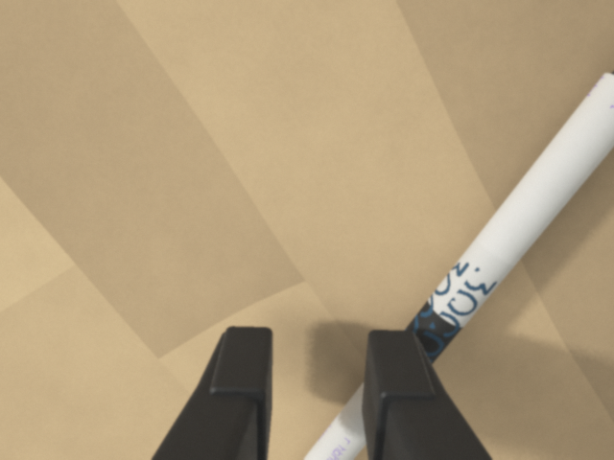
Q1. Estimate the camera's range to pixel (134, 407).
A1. 13.1cm, roughly.

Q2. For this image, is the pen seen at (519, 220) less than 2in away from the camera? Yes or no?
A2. no

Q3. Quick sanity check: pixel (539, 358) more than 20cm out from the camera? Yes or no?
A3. no

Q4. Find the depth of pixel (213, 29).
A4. Maybe 9.6cm.

